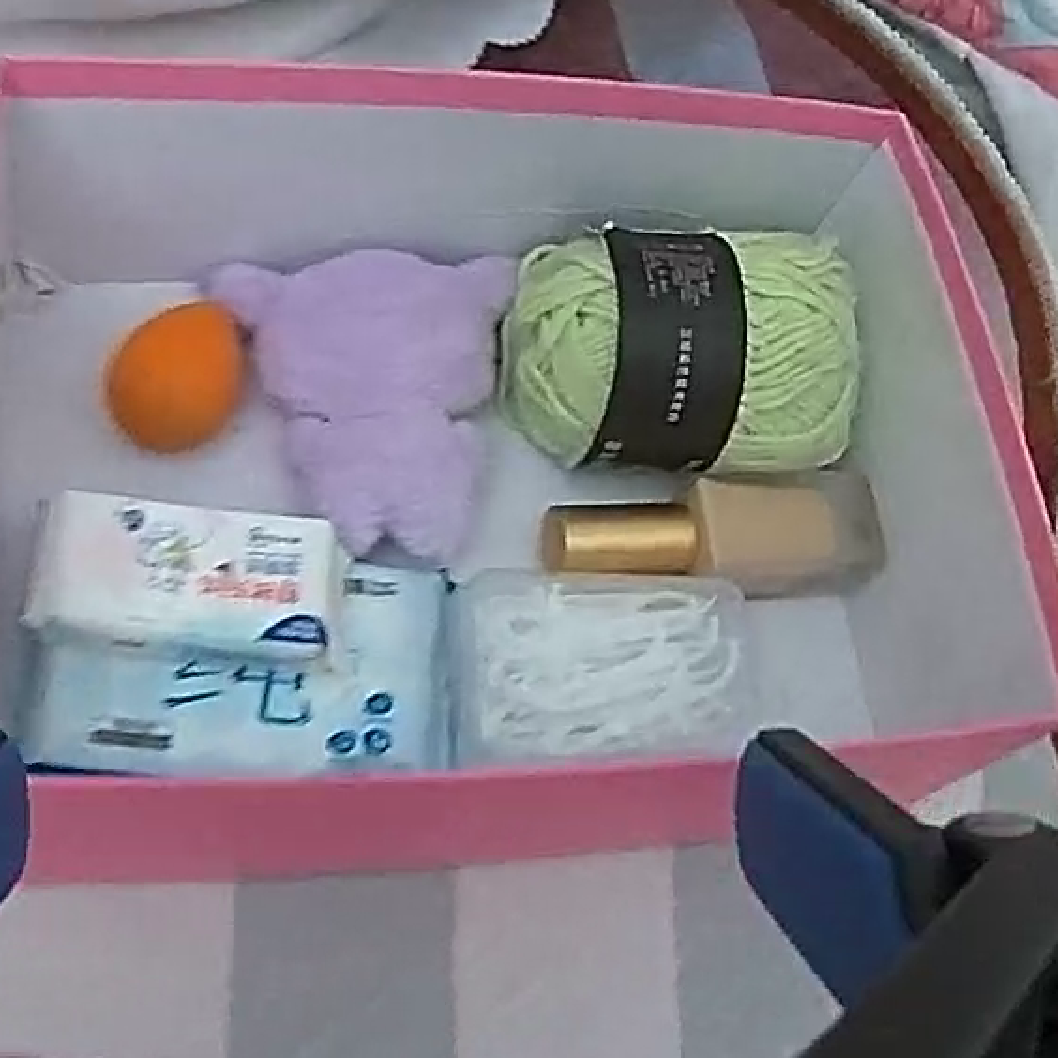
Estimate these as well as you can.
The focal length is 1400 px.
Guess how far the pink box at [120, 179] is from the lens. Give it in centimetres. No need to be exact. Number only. 41
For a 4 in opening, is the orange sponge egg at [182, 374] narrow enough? yes
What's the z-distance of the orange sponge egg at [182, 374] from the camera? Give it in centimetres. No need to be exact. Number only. 42
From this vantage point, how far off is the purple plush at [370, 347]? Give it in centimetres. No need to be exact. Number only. 43
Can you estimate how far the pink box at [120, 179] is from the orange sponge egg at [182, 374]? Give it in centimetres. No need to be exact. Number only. 6
